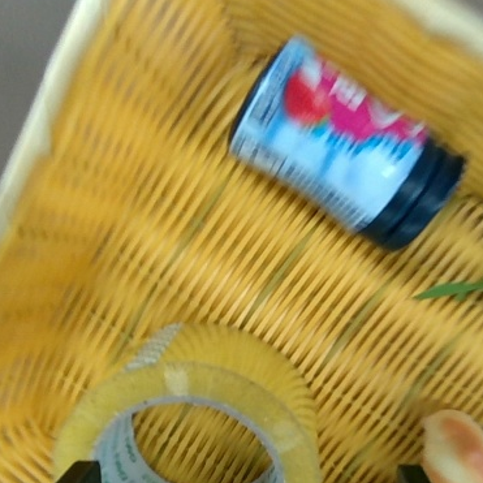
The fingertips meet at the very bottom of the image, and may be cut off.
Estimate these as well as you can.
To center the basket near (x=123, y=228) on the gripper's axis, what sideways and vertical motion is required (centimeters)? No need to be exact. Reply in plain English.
The in-plane displacement from the gripper axis to the basket near (x=123, y=228) amounts to 6 centimeters to the left and 8 centimeters up.
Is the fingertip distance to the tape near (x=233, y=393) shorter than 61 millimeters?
Yes.
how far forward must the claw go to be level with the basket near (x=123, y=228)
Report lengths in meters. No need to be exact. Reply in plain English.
In the pointing direction, the distance still to close between the jaws and the basket near (x=123, y=228) is 0.08 meters.
